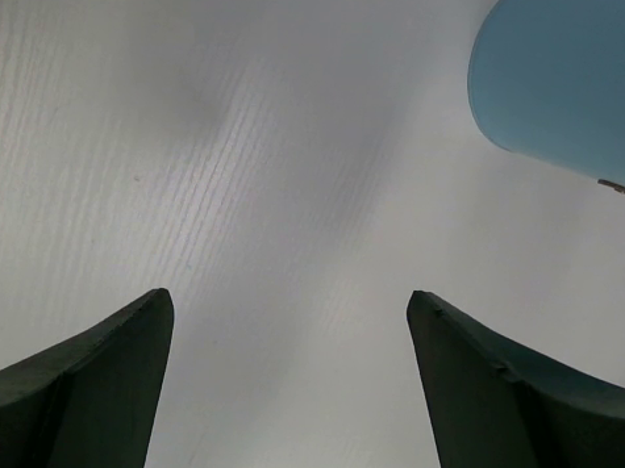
Seen from the camera, point (180, 29) lies at a depth of twenty-three centimetres.
Judging by eye, point (467, 245) is thirty-four centimetres from the camera.
The depth of point (226, 125) is twenty-six centimetres.
When point (350, 168) and point (166, 350) are compared by camera distance, the farther is point (350, 168).
From the viewpoint, point (211, 297) is farther than point (75, 101) by approximately six centimetres.
The distance separating point (180, 29) and point (211, 297) is roughly fourteen centimetres.
